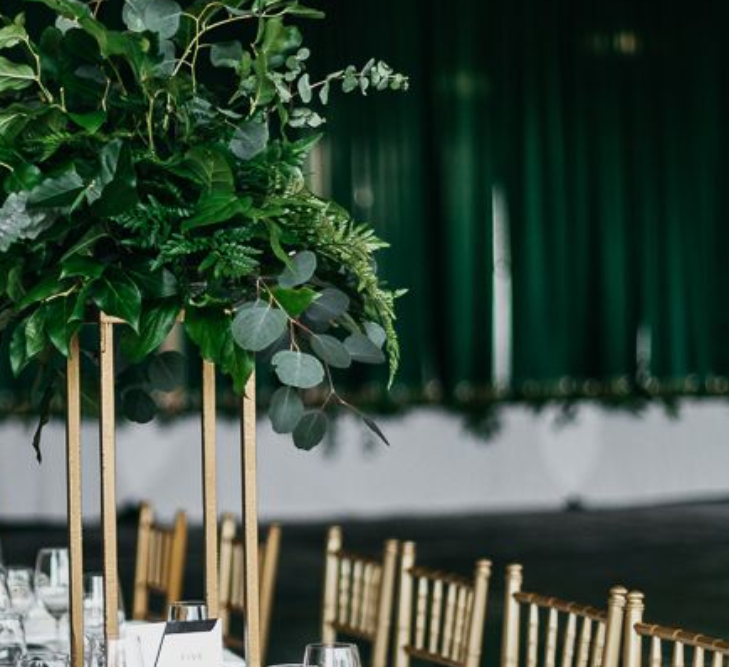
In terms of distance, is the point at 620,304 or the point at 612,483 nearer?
the point at 612,483

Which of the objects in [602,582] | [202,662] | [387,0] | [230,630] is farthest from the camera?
[387,0]

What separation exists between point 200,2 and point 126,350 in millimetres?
462

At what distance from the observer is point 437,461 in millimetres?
12326

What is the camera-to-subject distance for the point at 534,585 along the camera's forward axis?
9.15 metres

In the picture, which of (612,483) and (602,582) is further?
(612,483)

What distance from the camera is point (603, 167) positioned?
16.1 m

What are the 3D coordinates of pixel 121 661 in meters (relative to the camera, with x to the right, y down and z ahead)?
(-0.30, 0.41, 2.32)

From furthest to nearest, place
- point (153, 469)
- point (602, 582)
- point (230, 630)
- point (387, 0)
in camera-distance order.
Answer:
point (387, 0)
point (153, 469)
point (602, 582)
point (230, 630)

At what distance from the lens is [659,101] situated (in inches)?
641

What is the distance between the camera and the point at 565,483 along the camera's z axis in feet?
41.4

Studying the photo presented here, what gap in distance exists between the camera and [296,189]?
8.26 ft

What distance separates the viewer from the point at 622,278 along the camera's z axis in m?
16.1

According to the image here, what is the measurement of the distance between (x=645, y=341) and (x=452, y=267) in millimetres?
1864

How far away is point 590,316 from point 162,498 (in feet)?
18.3

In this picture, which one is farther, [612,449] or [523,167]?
[523,167]

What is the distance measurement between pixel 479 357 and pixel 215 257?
13269 mm

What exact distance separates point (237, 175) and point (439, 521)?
9.67m

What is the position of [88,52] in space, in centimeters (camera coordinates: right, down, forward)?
(-36, -36, 242)

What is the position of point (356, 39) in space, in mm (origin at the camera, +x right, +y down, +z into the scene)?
(-63, -2391, 15350)

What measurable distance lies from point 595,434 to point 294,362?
10.4 metres

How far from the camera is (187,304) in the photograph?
7.98 ft

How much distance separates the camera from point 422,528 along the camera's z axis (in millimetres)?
11678
